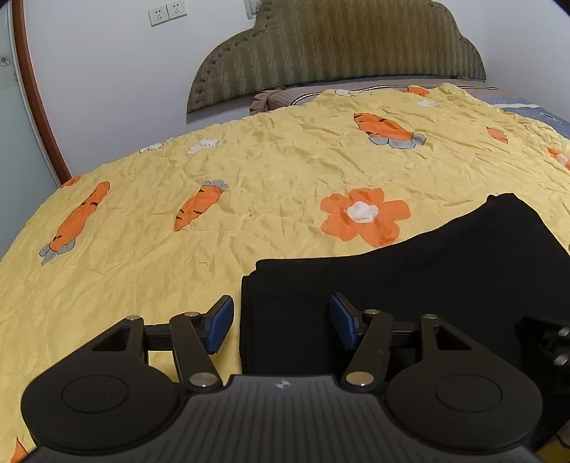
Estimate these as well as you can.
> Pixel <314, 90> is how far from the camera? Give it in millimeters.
around 945 mm
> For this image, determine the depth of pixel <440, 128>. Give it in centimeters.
around 42.1 cm
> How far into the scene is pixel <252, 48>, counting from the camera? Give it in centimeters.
around 100.0 cm
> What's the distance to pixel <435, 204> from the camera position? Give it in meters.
around 0.257 m
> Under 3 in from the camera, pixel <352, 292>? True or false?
false
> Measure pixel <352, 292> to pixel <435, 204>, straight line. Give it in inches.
around 6.8 in
